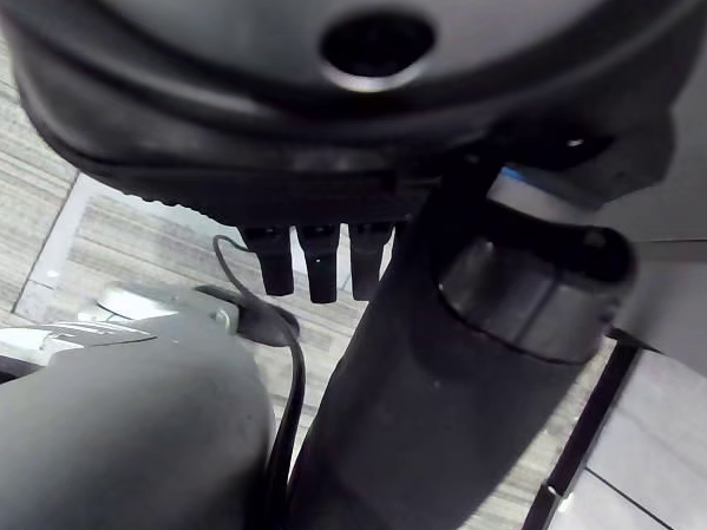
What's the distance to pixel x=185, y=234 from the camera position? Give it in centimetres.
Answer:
60.0 centimetres
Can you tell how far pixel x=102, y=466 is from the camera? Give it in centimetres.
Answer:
7.0 centimetres
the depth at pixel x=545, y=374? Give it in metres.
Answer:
0.050 metres
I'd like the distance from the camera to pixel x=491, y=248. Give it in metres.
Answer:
0.048 metres
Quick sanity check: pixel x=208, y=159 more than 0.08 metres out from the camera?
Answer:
no
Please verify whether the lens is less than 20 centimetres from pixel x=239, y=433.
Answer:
yes
